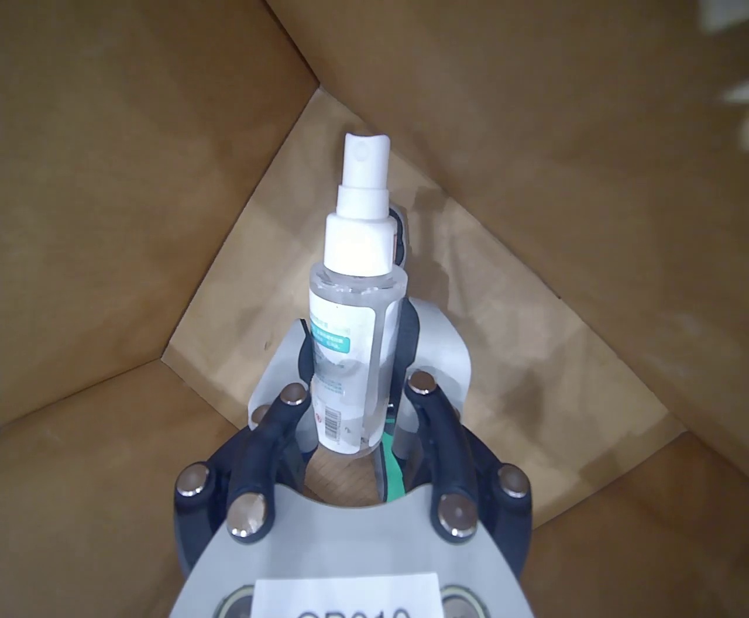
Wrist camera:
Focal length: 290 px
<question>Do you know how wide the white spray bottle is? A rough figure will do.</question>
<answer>Around 32 mm across.</answer>
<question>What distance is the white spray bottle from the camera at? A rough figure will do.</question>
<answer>I'd say 92 mm.</answer>
